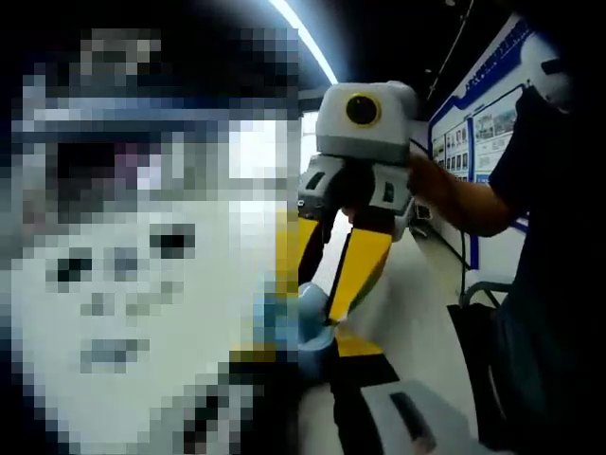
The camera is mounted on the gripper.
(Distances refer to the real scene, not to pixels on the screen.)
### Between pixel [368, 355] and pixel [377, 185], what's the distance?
104 millimetres

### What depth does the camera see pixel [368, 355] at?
78 millimetres

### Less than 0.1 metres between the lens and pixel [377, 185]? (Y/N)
N

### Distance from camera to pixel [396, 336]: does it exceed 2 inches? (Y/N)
Y

